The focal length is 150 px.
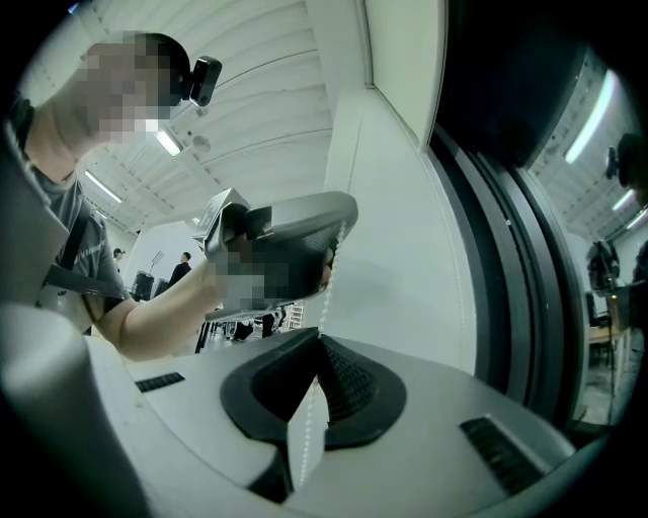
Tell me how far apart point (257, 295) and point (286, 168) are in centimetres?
180.1

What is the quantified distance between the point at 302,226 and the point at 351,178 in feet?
0.724

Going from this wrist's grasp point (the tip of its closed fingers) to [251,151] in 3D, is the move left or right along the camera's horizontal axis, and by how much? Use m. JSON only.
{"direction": "left", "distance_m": 0.725}

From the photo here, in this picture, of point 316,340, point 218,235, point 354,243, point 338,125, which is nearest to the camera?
point 316,340

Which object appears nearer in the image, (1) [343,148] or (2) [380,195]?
(2) [380,195]

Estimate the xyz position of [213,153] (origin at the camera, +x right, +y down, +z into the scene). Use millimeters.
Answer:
(-1242, -1228, 1351)

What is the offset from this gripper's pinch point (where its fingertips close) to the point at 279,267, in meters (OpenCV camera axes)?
(-0.031, -0.045, 0.036)

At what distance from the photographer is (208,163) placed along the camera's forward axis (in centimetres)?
148.3

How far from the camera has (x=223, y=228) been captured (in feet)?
0.455

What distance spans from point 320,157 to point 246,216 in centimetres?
159.8

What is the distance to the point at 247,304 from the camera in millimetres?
141

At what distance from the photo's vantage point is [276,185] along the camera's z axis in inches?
71.33

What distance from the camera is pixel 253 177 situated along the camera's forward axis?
5.602 ft

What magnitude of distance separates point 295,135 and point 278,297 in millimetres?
1591

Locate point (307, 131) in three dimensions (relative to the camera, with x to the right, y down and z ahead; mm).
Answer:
(-116, -1153, 1141)

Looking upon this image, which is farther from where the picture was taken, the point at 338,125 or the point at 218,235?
the point at 338,125

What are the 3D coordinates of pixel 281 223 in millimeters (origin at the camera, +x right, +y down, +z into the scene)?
(-32, -30, 126)

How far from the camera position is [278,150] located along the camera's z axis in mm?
1346

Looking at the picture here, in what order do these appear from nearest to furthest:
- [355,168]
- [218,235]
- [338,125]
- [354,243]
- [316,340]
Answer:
[316,340] → [218,235] → [354,243] → [355,168] → [338,125]

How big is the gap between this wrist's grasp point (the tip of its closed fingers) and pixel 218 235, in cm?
12.3

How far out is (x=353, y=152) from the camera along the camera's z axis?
1.039ft

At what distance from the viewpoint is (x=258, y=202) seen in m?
1.927

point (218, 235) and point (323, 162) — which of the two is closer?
point (218, 235)

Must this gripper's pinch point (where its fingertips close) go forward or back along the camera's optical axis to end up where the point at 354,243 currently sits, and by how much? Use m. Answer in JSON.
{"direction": "forward", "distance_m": 0.121}

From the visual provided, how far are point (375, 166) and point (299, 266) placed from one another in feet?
0.915

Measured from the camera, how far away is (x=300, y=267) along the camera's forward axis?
147 millimetres

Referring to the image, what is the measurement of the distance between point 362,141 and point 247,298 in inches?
17.05
